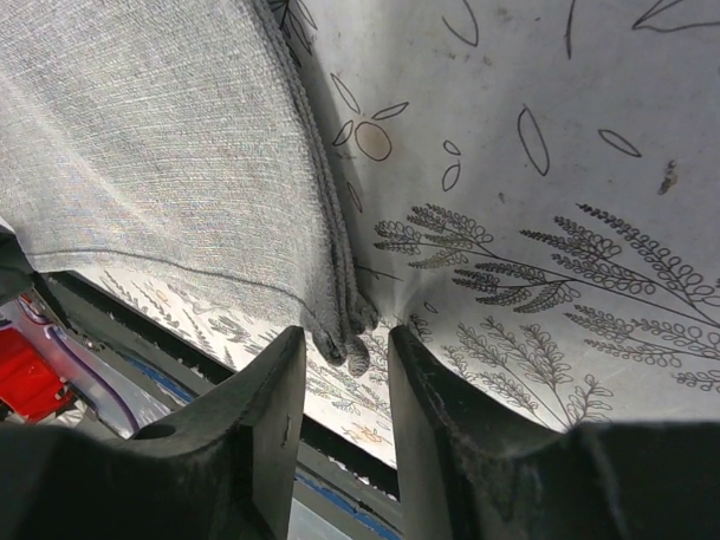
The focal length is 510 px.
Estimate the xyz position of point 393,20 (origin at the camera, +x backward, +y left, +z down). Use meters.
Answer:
(-0.089, -0.006, -0.043)

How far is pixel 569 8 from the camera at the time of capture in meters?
0.072

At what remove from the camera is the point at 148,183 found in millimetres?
177

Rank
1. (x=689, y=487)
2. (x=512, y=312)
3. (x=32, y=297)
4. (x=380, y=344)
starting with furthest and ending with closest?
(x=32, y=297)
(x=380, y=344)
(x=512, y=312)
(x=689, y=487)

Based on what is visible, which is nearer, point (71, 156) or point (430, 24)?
point (430, 24)

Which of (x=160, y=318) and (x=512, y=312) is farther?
(x=160, y=318)

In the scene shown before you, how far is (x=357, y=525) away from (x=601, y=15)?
0.324m

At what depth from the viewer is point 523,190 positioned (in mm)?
97

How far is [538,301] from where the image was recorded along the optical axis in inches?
4.44

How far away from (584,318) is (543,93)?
50 mm

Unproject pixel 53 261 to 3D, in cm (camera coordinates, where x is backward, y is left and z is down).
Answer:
(-27.8, 17.0, -0.5)

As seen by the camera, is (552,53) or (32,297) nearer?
(552,53)

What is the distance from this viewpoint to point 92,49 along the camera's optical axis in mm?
145

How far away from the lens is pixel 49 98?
7.02 inches

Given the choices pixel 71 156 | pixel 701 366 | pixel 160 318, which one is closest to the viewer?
pixel 701 366

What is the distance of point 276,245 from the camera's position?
0.157m

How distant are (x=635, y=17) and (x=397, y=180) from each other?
5.5cm

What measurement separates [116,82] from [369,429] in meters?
0.160

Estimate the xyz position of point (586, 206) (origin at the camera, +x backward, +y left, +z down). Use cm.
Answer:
(-9.1, -4.0, -1.1)

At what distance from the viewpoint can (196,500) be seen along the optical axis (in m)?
0.050

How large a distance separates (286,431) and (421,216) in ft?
0.180

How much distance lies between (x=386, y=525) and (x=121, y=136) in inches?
9.74

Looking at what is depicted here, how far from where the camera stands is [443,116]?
3.76 inches
